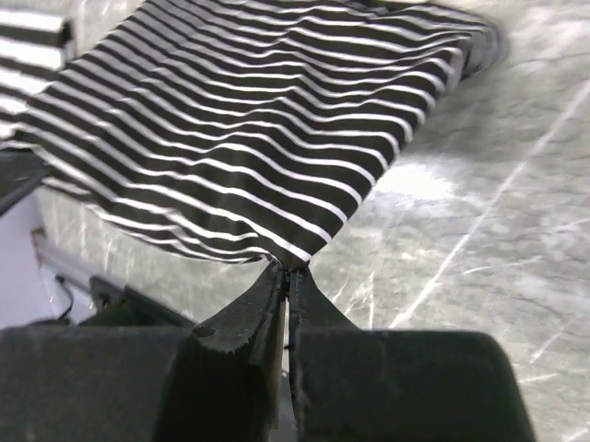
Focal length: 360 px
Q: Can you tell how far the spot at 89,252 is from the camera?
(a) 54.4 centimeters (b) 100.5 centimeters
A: a
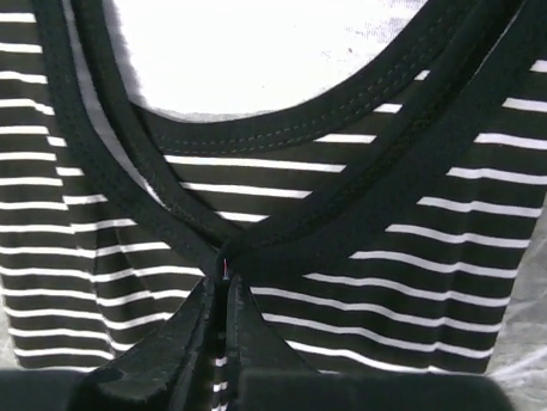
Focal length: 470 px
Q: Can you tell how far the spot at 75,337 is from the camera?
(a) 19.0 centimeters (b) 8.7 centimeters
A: a
